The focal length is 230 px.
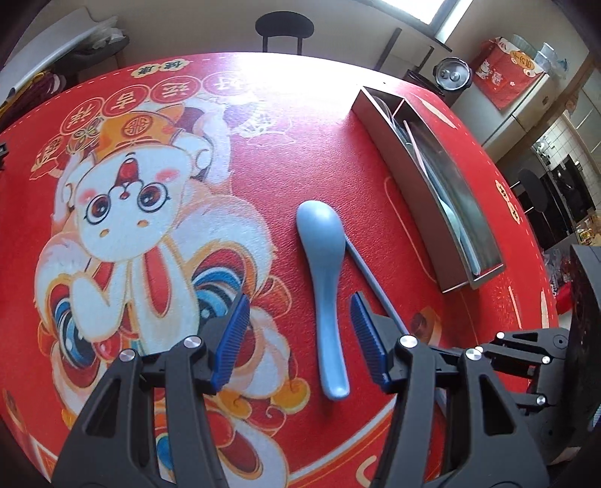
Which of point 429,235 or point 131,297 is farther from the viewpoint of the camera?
point 429,235

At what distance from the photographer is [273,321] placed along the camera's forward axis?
0.472ft

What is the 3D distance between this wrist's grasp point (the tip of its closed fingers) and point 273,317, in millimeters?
27

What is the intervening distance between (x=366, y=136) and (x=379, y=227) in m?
0.139

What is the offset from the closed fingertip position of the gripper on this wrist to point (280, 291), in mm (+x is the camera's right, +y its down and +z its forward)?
(-13, -1, 24)

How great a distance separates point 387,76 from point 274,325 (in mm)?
601

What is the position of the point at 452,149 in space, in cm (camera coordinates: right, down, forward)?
(29.1, -17.7, 34.9)

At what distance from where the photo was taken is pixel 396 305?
17.3 centimetres

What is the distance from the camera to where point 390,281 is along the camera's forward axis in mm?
181

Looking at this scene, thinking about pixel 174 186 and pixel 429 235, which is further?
pixel 429 235

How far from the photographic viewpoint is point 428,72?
3.769ft

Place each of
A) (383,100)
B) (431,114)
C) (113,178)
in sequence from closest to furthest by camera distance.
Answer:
(113,178)
(383,100)
(431,114)

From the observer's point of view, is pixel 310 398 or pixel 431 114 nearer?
pixel 310 398

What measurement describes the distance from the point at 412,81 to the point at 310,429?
1442 millimetres

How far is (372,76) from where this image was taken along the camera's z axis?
40.3 centimetres

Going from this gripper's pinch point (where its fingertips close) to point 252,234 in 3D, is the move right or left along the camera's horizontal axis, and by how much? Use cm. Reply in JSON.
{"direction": "left", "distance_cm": 3.4}

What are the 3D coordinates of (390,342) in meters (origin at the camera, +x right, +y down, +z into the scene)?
(0.036, 0.040, 0.080)

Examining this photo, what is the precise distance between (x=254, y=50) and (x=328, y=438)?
130.2cm

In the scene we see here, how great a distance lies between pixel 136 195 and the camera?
0.500ft

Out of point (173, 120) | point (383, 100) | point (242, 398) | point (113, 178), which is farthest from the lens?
point (383, 100)

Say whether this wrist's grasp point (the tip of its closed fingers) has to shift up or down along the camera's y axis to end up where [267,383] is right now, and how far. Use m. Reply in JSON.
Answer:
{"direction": "down", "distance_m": 0.055}

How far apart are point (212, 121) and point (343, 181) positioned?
15.1 centimetres

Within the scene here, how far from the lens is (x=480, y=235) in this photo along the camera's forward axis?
0.700 feet

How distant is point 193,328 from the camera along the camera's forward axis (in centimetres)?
12.7

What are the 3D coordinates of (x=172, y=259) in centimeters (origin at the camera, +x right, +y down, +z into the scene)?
(-8.8, 1.2, 14.2)

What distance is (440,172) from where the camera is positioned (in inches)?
10.30
